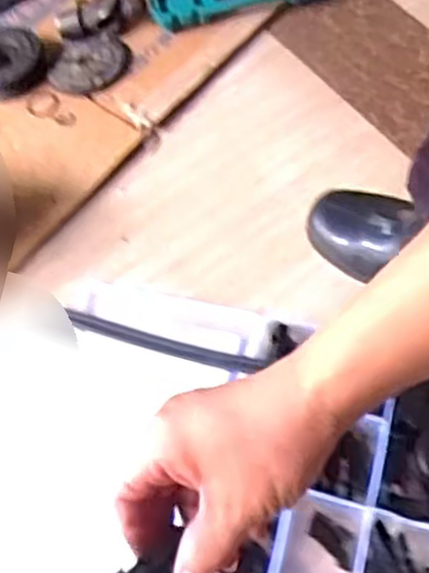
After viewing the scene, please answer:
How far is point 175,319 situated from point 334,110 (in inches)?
12.87

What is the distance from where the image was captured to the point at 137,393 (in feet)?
2.51

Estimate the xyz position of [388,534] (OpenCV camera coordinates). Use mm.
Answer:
(142, 201, 671)

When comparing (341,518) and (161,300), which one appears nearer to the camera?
(341,518)

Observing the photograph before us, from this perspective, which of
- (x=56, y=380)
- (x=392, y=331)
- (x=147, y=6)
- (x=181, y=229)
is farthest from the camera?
(x=147, y=6)

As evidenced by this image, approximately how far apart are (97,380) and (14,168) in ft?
0.98

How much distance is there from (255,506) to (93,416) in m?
0.41

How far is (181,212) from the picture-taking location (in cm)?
87.9

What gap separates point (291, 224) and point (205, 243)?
9.7 cm

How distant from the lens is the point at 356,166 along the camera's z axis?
0.87 metres

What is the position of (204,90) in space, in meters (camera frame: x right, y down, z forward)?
(-0.013, -0.244, 0.953)

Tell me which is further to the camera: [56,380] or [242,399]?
[56,380]

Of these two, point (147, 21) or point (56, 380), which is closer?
point (56, 380)

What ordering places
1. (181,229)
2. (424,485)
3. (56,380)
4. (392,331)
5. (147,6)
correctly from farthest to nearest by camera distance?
1. (147,6)
2. (181,229)
3. (56,380)
4. (424,485)
5. (392,331)

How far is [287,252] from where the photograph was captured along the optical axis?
2.766 feet

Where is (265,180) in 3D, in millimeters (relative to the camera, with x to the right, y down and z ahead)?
(58, -119, 876)

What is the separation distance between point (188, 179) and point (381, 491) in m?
0.40

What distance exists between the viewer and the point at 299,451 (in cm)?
37.9

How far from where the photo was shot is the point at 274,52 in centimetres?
96.2

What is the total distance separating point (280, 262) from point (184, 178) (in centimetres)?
15.3

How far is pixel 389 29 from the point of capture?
961 millimetres

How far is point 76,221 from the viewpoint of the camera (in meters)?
0.89

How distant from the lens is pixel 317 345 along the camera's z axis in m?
0.39
